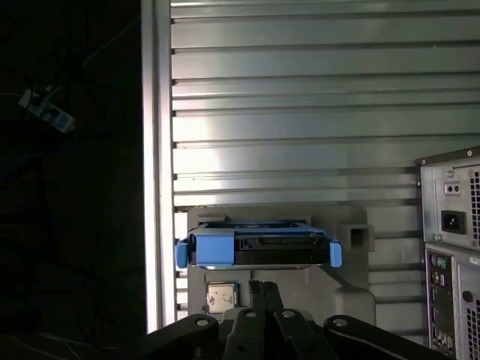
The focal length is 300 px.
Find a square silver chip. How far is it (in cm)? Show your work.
Position in the image: (222, 296)
Edge pixels: (206, 298), (237, 298)
Apparent size = 237 - 206 = 31 px
Physical size ≈ 3.6 cm
Depth = focal length * physical size / apparent size = 300 * 3.6 / 31 = 34.8 cm
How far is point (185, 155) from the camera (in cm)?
36.9
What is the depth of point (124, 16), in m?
1.249
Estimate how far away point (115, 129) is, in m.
1.218
